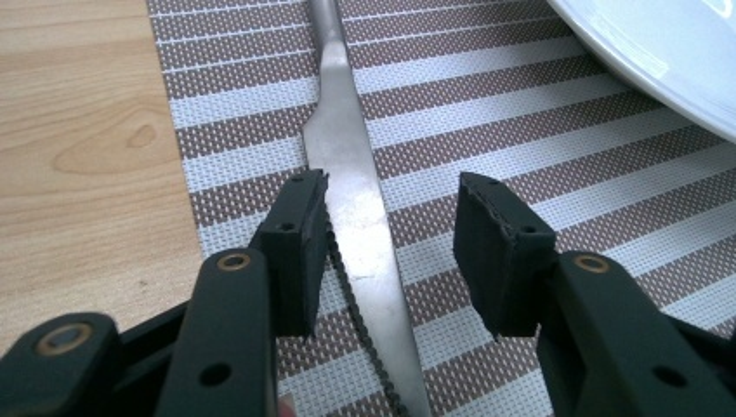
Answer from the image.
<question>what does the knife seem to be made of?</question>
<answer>shiny metal, probably steel</answer>
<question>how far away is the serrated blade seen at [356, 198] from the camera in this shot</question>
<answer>approximately 10.2 centimetres</answer>
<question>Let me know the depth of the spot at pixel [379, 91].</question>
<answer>approximately 13.6 centimetres</answer>
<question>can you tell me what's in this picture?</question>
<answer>a dark robot gripper is open over a table knife lying on a striped woven placemat, with part of a white dish at the upper right and a wooden tabletop on the left.</answer>
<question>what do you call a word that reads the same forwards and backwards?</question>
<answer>it's called a palindrome.</answer>
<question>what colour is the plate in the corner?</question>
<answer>the plate is white.</answer>
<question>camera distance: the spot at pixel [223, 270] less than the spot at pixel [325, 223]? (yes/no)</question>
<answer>yes</answer>
